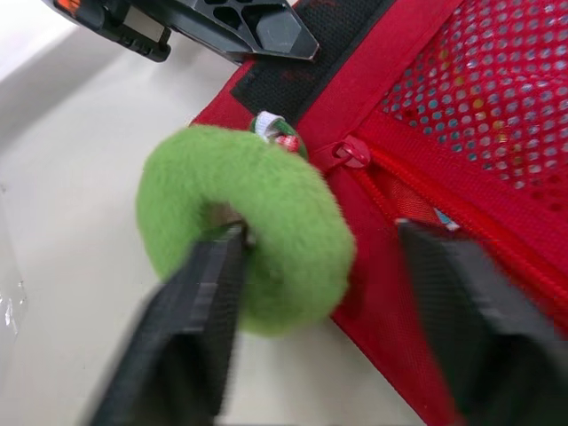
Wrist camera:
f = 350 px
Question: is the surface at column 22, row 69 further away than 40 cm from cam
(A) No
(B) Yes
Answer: (A) No

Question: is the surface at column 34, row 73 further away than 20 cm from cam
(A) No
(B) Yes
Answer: (B) Yes

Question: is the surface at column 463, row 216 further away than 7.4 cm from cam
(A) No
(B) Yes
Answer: (B) Yes

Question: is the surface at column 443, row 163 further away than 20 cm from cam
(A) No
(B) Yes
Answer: (A) No

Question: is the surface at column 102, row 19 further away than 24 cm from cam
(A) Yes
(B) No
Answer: (B) No

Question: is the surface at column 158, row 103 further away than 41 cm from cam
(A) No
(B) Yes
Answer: (A) No

